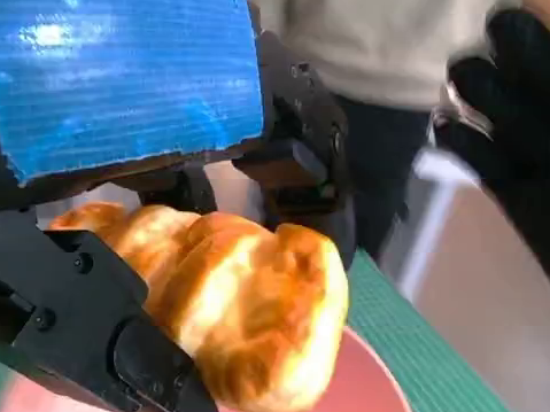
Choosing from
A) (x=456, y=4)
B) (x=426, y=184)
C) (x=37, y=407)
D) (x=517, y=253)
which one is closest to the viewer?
(x=37, y=407)

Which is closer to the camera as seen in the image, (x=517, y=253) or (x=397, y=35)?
(x=397, y=35)

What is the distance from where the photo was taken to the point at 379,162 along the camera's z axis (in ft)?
2.709

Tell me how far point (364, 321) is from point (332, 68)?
1.586 ft

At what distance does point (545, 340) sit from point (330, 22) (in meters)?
1.600

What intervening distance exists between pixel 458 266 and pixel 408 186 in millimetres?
1373

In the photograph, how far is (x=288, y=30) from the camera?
797mm

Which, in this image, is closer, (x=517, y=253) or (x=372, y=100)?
(x=372, y=100)

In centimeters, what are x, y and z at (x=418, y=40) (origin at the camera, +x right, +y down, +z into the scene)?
(23.2, -26.8, 74.0)

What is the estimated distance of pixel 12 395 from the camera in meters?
0.196

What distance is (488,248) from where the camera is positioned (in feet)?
7.551

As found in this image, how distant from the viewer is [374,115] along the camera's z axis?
79.3 centimetres

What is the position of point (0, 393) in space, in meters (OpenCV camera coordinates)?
(-0.191, 0.130, 0.302)

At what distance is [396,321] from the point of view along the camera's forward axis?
0.444 metres

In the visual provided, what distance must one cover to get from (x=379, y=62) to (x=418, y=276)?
2.664 ft

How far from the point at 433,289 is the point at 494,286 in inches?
12.45

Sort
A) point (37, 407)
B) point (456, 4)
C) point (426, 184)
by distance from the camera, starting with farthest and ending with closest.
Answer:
1. point (426, 184)
2. point (456, 4)
3. point (37, 407)

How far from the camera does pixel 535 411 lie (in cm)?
142.7

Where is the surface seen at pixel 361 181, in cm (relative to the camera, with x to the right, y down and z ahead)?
(15.9, -4.4, 84.3)

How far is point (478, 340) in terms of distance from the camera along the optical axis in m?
1.667

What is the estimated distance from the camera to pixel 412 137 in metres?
0.817

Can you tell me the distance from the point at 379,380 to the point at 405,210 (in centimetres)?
73.6
